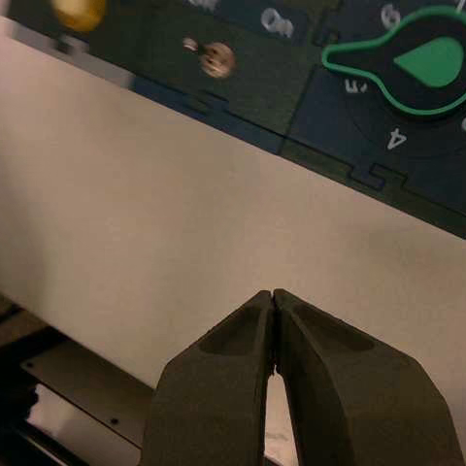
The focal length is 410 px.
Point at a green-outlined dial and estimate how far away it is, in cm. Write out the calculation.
Pixel: (425, 62)
Endpoints: (396, 27), (431, 115)
Size in pixels = sqrt((431 - 396)^2 + (115 - 27)^2) = 95 px
Real size: about 4.3 cm
Distance from the camera = focal length * real size / size in pixels = 410 * 4.3 / 95 = 18.6 cm
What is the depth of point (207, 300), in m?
0.341
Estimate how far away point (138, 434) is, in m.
0.506
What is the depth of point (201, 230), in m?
0.334
